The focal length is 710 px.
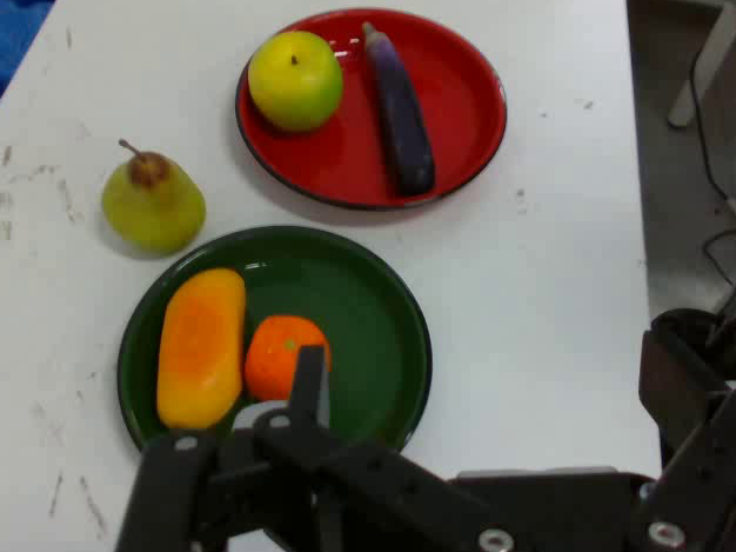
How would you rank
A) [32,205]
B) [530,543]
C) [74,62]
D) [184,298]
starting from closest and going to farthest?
[530,543]
[184,298]
[32,205]
[74,62]

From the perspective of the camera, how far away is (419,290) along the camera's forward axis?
57.1 centimetres

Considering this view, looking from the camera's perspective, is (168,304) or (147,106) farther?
(147,106)

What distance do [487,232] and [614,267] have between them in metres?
0.107

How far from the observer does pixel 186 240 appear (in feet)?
1.851

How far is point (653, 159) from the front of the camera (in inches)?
54.16

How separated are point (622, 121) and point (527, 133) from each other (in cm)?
9.4

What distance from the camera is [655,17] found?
5.229ft

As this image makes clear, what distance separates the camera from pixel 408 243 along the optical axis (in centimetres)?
59.4

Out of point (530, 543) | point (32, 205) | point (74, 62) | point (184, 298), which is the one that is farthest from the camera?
point (74, 62)

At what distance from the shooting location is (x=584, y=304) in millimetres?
571

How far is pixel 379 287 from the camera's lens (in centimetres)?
54.4

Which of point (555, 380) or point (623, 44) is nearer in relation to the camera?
point (555, 380)

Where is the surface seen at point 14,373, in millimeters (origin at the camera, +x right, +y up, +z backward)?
(-254, -70, -517)

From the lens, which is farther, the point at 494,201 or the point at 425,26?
the point at 425,26

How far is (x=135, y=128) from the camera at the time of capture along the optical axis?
64.4 cm

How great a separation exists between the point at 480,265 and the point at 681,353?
0.423 metres

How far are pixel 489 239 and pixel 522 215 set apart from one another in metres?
0.040

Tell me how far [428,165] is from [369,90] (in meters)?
0.139

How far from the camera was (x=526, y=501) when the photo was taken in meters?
0.111

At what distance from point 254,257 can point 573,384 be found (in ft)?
0.862

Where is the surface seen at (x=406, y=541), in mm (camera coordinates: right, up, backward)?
(5, -38, -101)

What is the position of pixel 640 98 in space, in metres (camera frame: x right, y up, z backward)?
(0.554, 0.363, -1.463)
